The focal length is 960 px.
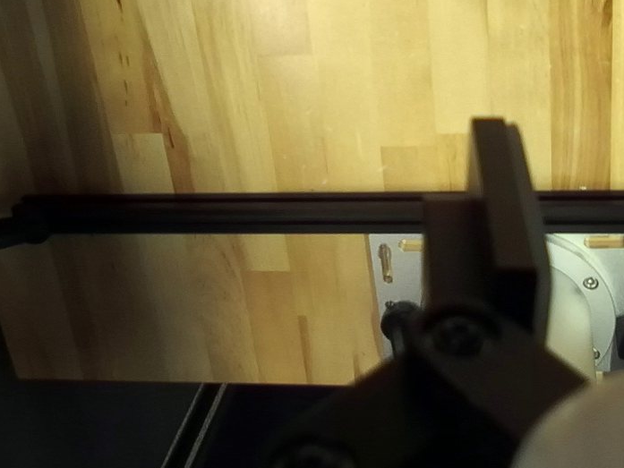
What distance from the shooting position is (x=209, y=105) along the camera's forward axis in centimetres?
60.4

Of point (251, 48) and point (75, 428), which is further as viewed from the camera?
point (75, 428)

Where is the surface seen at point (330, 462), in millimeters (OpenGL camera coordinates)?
(2, -22, -96)

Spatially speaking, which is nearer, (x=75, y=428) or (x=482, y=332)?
(x=482, y=332)

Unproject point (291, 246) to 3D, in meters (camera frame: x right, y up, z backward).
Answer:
(-0.013, -0.008, -0.642)

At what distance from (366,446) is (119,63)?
21.10 inches

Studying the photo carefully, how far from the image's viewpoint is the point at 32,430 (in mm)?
817

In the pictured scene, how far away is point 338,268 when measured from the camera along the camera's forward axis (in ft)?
2.113

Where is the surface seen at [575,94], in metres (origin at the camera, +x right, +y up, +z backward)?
(0.156, 0.082, -0.547)

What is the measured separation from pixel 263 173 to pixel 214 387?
51.4 cm

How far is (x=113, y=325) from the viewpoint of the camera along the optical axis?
0.711 m

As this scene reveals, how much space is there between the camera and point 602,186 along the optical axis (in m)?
0.573

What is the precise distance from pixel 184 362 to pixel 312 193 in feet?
0.587

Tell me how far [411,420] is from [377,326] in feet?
1.849

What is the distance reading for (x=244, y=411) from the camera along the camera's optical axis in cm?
110.2

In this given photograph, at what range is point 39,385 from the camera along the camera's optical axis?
32.33 inches

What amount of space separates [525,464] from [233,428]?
106.0 cm

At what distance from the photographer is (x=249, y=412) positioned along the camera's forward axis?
1.100 metres

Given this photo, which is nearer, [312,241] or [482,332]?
[482,332]

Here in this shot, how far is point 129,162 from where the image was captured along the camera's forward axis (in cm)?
63.8

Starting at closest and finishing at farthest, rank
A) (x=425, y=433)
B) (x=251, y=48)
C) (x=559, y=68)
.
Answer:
(x=425, y=433) → (x=559, y=68) → (x=251, y=48)

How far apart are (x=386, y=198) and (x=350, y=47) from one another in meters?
0.101

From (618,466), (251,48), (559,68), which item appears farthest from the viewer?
(251,48)
